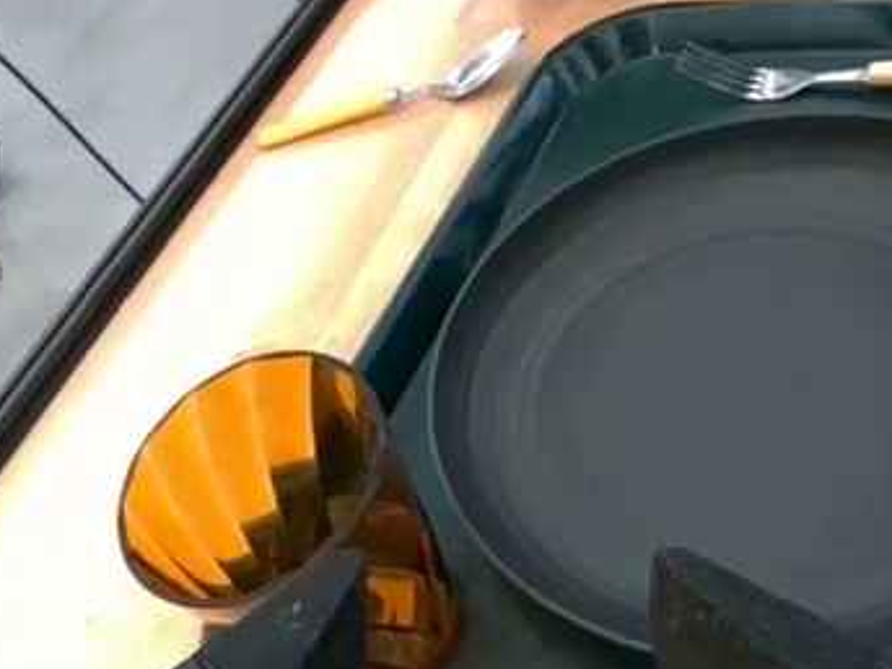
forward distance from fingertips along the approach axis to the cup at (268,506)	8 inches
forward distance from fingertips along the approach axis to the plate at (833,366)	9 inches
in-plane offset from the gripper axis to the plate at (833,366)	Right by 6 inches and down by 1 inch
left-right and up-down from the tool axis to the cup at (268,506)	Left by 3 inches and down by 3 inches
